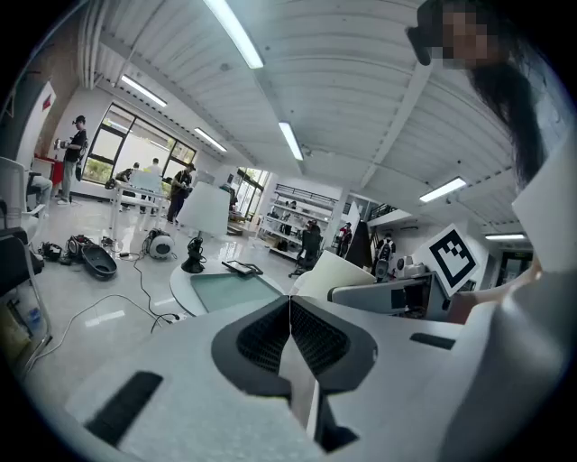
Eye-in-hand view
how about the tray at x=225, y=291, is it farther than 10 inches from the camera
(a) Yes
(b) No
(a)
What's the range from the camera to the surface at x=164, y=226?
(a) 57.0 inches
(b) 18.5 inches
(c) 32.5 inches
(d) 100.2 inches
(d)
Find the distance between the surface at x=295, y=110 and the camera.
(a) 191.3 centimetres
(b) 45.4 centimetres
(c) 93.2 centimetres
(a)
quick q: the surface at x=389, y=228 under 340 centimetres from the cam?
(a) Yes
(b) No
(b)
